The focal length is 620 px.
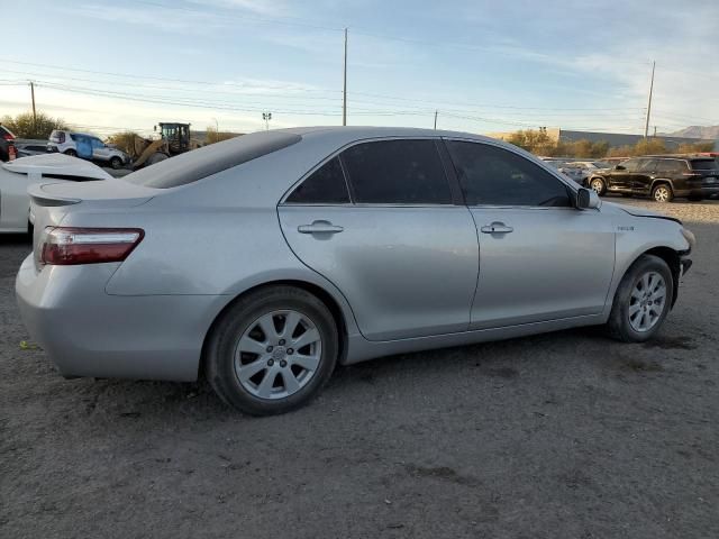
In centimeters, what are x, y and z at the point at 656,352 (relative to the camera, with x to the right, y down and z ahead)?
(227, 63, 474)

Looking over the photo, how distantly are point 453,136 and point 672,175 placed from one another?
66.6 feet

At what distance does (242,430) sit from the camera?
329 centimetres

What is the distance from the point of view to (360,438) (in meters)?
3.23

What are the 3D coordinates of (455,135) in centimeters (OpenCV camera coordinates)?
(64, -90, 415)

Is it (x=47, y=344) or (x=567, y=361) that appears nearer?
(x=47, y=344)

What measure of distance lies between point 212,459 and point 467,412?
146 cm

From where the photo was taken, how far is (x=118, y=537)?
93.0 inches

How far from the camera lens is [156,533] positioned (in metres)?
2.39

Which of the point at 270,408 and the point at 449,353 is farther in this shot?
the point at 449,353

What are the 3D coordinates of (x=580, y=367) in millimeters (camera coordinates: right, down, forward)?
(1546, 689, 4336)

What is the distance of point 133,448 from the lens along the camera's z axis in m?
3.07

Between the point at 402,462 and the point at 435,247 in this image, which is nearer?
the point at 402,462

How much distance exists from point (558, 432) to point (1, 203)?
7952mm

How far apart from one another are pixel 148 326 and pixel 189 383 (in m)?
0.96

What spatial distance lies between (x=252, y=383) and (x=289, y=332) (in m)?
0.34

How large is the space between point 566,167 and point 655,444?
107 ft

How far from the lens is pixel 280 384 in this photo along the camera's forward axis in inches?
137

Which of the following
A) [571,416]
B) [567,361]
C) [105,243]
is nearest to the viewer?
[105,243]

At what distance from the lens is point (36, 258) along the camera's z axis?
3232mm

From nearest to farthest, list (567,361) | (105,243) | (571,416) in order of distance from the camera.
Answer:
(105,243)
(571,416)
(567,361)

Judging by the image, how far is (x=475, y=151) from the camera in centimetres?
417

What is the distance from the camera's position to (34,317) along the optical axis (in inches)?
119
